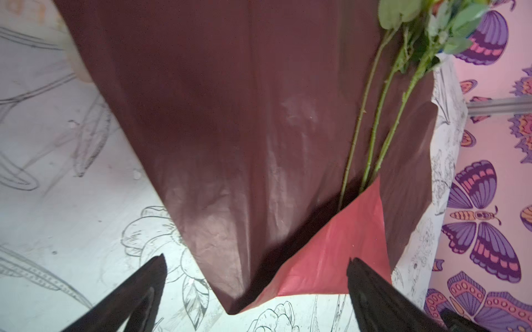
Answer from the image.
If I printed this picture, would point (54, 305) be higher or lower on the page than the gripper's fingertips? Lower
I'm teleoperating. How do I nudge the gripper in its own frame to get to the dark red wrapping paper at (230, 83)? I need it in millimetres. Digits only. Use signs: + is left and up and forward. [20, 72, 113]
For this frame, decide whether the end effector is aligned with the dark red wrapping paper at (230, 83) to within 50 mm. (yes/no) No
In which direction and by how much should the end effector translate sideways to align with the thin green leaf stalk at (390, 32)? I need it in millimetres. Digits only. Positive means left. -219
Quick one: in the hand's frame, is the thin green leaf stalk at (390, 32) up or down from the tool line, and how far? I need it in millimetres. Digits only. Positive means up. 127
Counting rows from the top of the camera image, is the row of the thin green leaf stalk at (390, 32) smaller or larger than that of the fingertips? Smaller
